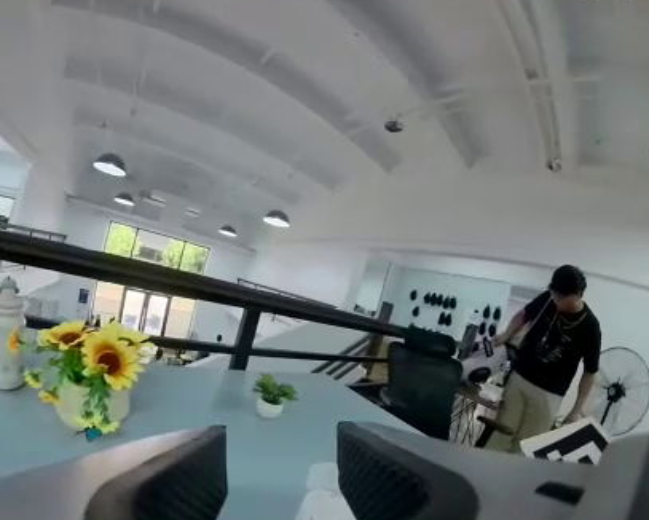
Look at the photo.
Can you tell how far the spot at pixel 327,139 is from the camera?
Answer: 171.1 inches
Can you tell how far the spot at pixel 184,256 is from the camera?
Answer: 223.9 inches
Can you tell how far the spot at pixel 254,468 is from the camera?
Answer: 11.0 inches
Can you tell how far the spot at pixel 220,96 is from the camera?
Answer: 135.8 inches
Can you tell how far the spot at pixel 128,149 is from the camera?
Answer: 158.3 inches
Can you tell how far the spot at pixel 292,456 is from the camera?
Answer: 13.3 inches
